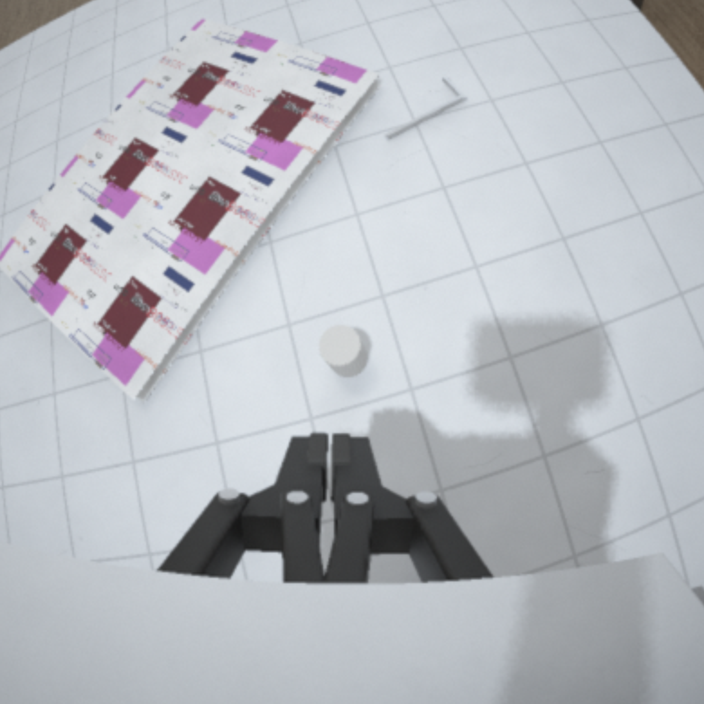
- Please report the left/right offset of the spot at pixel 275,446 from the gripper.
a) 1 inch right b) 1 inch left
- b) 1 inch left
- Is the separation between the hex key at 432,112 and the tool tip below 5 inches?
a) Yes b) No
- b) No
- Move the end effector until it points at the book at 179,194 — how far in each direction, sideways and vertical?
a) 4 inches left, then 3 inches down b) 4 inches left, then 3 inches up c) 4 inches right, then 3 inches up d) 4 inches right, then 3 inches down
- b) 4 inches left, then 3 inches up
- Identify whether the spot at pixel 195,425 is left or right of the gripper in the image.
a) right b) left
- b) left
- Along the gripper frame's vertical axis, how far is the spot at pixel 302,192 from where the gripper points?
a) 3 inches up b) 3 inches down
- a) 3 inches up
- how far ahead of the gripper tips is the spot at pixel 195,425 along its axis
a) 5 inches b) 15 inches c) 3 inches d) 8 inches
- a) 5 inches
